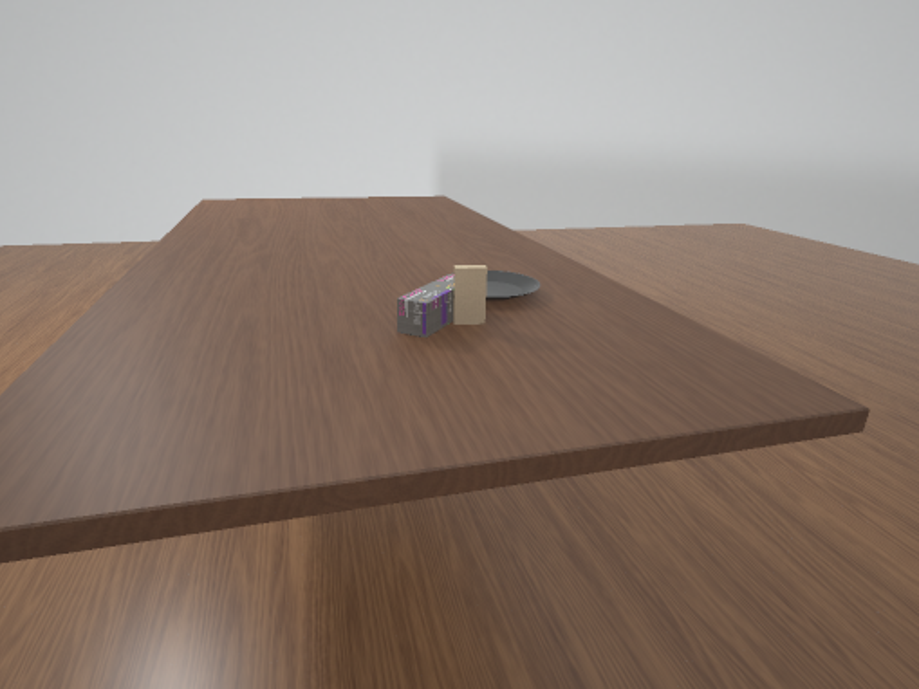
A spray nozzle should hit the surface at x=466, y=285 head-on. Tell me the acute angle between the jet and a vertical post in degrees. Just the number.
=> 90
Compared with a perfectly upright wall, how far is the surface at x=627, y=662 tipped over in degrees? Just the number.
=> 90
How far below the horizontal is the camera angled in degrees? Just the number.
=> 22
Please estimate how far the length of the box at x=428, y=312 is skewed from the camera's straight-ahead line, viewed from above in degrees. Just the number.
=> 26
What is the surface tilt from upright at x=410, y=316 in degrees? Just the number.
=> 0
